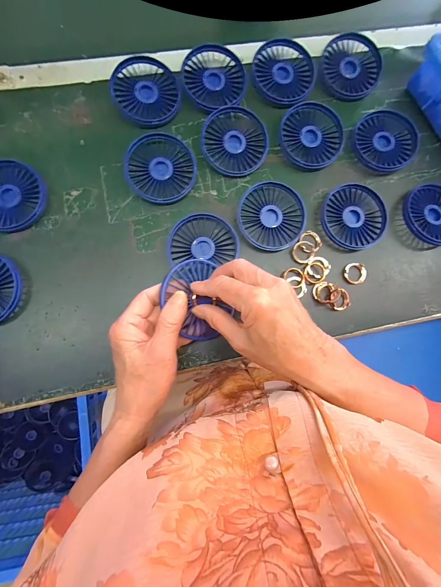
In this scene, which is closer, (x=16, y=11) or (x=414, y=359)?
(x=16, y=11)

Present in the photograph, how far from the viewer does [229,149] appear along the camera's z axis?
35.5cm

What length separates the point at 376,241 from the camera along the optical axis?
0.353 metres

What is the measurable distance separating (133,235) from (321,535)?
32.9 cm

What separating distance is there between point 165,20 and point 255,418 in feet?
3.140

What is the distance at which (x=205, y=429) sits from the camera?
22.2 cm

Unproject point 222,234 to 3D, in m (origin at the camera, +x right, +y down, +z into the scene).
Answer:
(0.002, -0.076, 0.347)

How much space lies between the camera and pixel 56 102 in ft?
1.155

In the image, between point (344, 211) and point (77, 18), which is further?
point (77, 18)

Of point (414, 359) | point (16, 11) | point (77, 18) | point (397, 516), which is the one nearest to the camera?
point (397, 516)

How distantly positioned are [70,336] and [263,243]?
0.263 meters

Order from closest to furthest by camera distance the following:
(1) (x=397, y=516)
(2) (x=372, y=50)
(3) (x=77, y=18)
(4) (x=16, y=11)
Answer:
(1) (x=397, y=516) → (2) (x=372, y=50) → (4) (x=16, y=11) → (3) (x=77, y=18)

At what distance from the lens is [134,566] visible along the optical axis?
0.146 meters

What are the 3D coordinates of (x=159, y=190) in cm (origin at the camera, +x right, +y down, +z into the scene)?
(-7.8, -13.1, 34.3)

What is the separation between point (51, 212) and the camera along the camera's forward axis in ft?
1.102

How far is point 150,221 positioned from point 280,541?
0.327m

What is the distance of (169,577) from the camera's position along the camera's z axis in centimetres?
14.6

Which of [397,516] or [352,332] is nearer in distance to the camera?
[397,516]

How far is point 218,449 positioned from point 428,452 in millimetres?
144

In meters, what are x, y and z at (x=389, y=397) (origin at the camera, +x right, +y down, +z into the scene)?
(0.152, 0.094, 0.243)

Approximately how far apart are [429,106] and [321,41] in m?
0.175

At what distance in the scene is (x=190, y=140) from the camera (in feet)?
1.191

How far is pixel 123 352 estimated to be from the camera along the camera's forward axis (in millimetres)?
246
